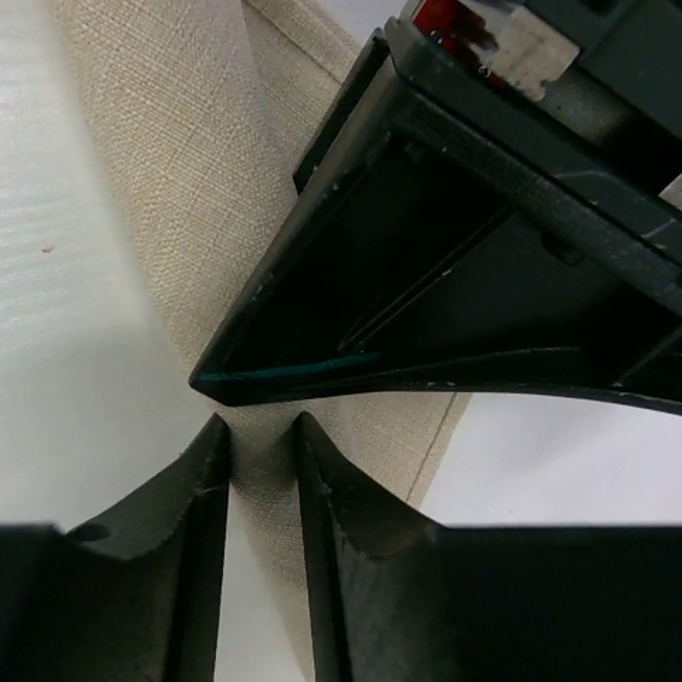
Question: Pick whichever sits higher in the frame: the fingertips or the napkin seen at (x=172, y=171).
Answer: In the frame, the napkin seen at (x=172, y=171) appears higher than the fingertips.

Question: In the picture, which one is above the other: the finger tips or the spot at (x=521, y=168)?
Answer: The spot at (x=521, y=168) appears above the finger tips in the picture.

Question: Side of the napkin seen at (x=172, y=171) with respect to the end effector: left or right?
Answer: In this image, the napkin seen at (x=172, y=171) sits on the gripper's left.

